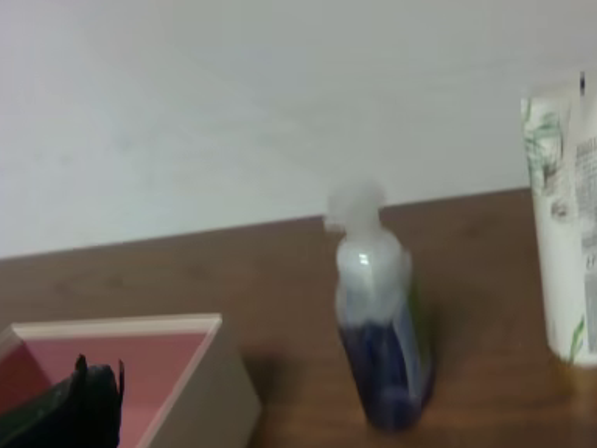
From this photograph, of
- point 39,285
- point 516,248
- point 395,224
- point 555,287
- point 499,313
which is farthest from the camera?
point 39,285

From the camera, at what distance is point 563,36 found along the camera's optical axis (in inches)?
19.48

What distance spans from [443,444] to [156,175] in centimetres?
52.5

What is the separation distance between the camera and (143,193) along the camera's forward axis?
0.728m

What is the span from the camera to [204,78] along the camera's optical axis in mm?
622

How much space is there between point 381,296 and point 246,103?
15.39 inches

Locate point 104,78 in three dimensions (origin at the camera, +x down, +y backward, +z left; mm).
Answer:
(-179, -656, 235)

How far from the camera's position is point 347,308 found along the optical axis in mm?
309

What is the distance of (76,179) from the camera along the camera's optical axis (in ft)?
2.441

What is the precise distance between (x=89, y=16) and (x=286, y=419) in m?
0.512

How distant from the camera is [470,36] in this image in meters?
0.520

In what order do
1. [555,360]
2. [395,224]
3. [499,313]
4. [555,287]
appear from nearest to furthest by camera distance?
[555,287], [555,360], [499,313], [395,224]

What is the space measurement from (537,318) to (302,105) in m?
0.361

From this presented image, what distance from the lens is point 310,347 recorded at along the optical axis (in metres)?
0.440

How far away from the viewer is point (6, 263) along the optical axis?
0.818 meters

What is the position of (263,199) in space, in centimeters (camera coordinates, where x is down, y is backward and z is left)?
(-3.2, -68.6, 4.4)

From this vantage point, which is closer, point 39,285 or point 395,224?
point 395,224

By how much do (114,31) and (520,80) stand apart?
47.1 centimetres

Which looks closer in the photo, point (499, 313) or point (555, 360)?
point (555, 360)

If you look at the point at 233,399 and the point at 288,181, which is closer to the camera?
the point at 233,399

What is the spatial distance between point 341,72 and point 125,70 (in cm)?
26.7

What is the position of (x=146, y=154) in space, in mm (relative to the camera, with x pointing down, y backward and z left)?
(-91, -696, 196)

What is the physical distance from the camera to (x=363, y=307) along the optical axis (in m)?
0.303
